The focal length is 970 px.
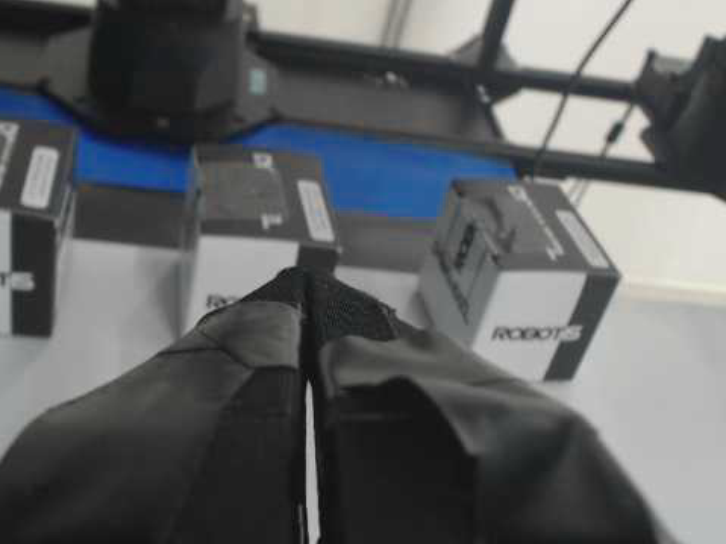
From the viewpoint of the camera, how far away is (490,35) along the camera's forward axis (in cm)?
83.7

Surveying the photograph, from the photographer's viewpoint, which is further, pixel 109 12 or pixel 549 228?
pixel 109 12

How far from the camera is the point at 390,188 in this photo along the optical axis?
2.198 ft

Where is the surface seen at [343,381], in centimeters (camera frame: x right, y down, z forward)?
(-0.1, 0.8, 7.1)

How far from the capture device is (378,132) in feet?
2.378

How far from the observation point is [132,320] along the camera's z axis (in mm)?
381

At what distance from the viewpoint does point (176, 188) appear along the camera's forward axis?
0.580m

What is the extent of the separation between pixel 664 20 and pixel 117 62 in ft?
2.618

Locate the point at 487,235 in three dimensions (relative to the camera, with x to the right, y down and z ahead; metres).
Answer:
(0.048, -0.014, 0.378)

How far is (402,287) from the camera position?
0.441 m

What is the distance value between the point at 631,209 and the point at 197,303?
1.147 meters

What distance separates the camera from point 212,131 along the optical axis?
0.647 meters

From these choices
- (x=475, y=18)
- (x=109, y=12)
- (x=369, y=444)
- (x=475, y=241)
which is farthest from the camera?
(x=475, y=18)

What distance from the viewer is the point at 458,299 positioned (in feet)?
1.298

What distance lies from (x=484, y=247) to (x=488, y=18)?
51.1 cm

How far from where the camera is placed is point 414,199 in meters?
0.665

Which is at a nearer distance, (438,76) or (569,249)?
(569,249)

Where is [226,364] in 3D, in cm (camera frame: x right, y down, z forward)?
(-1.1, 0.7, 7.6)

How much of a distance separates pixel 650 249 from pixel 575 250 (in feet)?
3.746

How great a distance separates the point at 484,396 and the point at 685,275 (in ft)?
5.100

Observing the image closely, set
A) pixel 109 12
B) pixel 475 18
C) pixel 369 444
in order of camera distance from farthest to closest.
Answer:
pixel 475 18 → pixel 109 12 → pixel 369 444

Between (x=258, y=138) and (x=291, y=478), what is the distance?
62.2 cm
